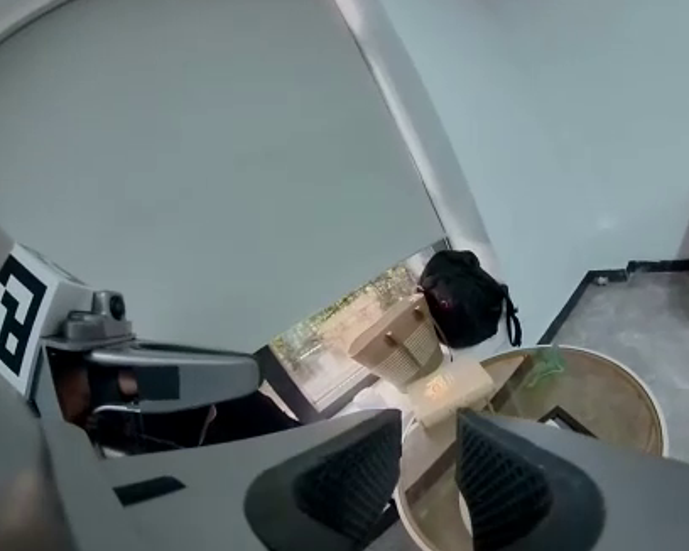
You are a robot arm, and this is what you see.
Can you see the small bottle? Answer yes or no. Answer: no
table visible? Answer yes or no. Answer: yes
